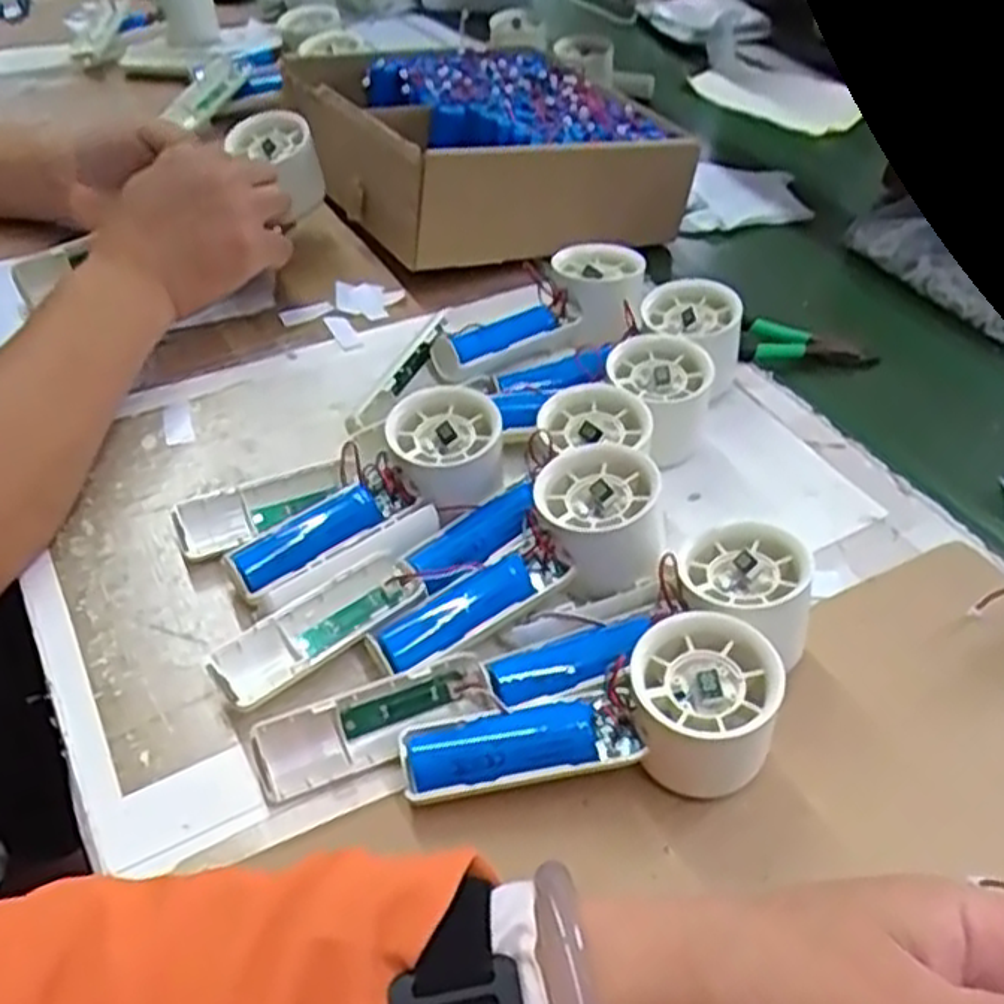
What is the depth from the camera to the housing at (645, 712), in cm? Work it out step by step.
Edges: (403, 737), (774, 729)
True size across the view ≈ 14.7 cm
Size in the image = sqrt((774 - 403)^2 + (737 - 729)^2) = 371 px
Focal length ≈ 950 px
Depth = focal length * true size / size in the image = 950 * 14.7 / 371 = 37.6 cm
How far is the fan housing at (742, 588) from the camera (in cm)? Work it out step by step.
Edges: (785, 531), (786, 671)
True size across the view ≈ 6.3 cm
Size in the image = sqrt((786 - 785)^2 + (671 - 531)^2) = 140 px
Depth = focal length * true size / size in the image = 950 * 6.3 / 140 = 42.8 cm
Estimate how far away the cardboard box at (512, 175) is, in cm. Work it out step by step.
Edges: (320, 165), (698, 152)
True size across the view ≈ 29.4 cm
Size in the image = sqrt((698 - 320)^2 + (165 - 152)^2) = 378 px
Depth = focal length * true size / size in the image = 950 * 29.4 / 378 = 73.9 cm
